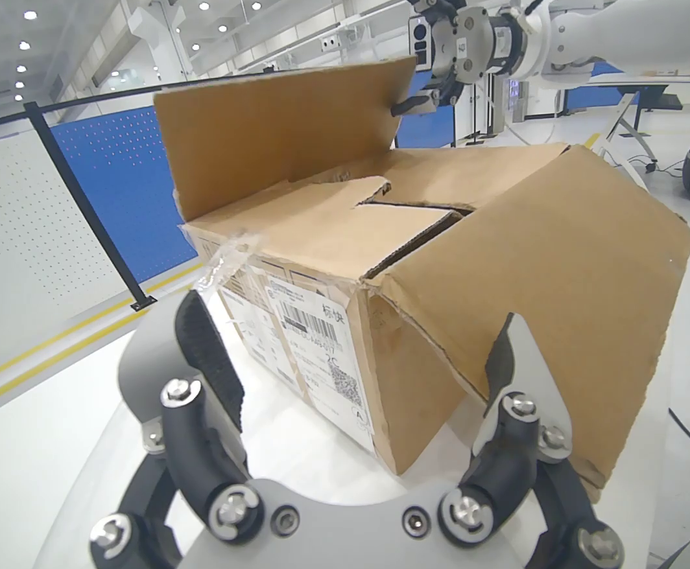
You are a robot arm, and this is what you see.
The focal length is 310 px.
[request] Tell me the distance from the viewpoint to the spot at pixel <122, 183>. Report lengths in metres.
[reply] 1.810 metres
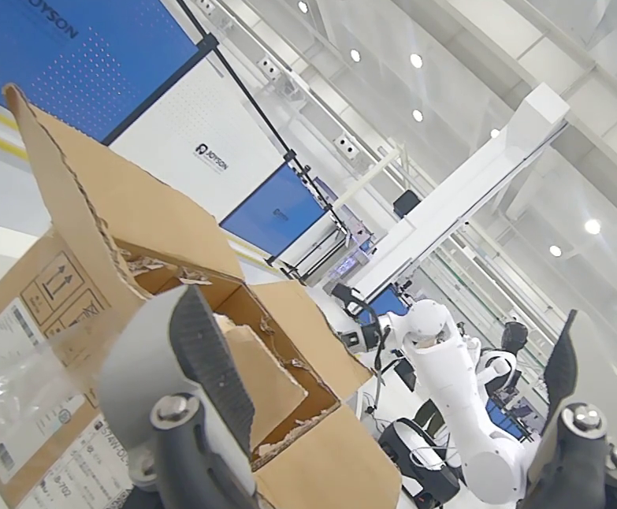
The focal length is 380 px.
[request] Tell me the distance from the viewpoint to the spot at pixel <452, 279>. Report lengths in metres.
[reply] 6.991 metres
